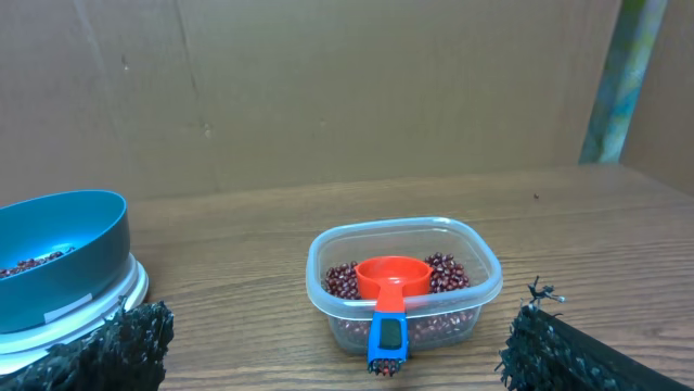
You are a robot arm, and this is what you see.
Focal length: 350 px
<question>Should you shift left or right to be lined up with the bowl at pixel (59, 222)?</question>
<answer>Left.</answer>
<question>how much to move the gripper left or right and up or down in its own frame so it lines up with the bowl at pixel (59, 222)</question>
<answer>0.325 m left; 0.122 m down.</answer>
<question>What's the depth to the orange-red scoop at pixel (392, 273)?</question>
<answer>Approx. 0.331 m.</answer>
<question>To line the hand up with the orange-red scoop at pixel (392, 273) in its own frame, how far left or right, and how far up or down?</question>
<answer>0.044 m right; 0.134 m down.</answer>
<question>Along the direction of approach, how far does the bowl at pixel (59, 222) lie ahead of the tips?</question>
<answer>Approx. 0.272 m.</answer>
